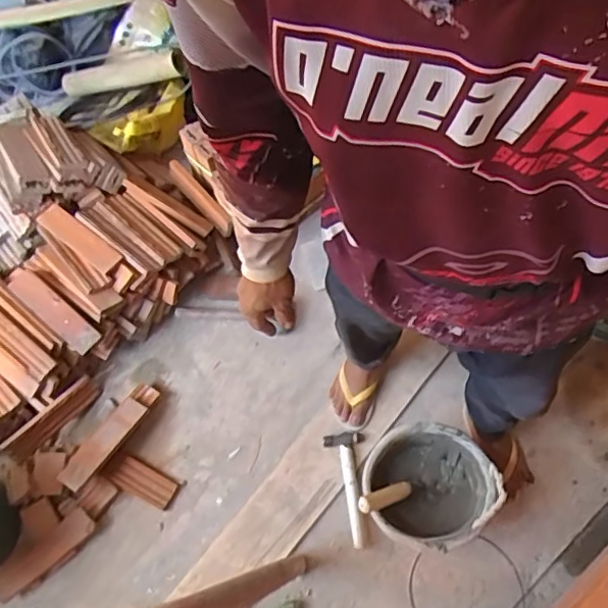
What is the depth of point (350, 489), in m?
1.280
